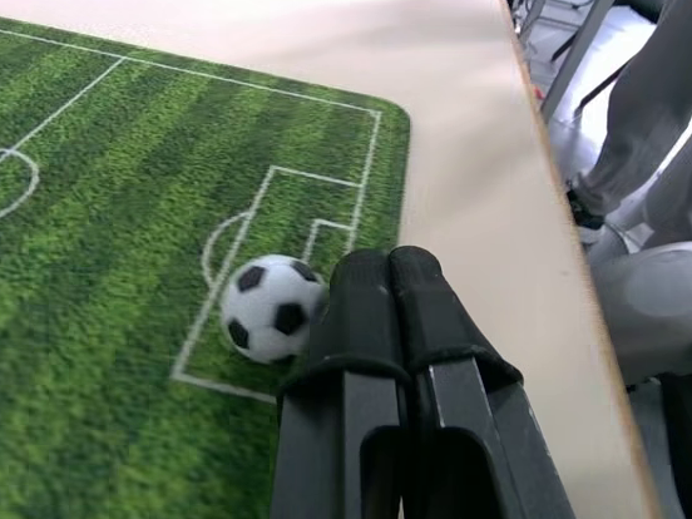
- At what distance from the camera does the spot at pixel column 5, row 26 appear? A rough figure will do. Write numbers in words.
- two hundred six millimetres
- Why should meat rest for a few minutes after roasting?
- Resting helps the meat keep more of its juices when it is cut.
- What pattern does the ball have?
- It has black patches on a white background, like a classic soccer ball.
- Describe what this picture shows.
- A black gripper is beside a small toy soccer ball on a green mat printed like a football pitch, with part of a person visible beyond the table's edge.
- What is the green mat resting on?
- The green mat is resting on a pale tabletop.
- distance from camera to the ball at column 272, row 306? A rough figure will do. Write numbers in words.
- ninety-eight millimetres
